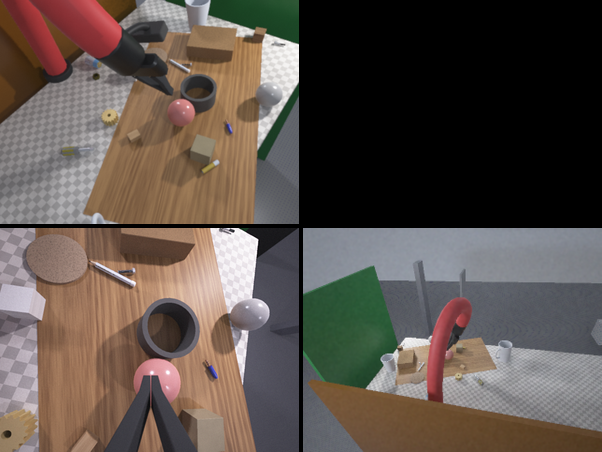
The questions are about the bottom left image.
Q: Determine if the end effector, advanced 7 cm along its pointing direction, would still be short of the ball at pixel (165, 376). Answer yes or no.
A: No.
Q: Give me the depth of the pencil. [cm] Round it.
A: 24 cm.
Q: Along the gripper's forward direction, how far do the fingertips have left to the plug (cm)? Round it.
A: 11 cm.
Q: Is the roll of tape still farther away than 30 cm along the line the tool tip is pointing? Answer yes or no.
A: No.
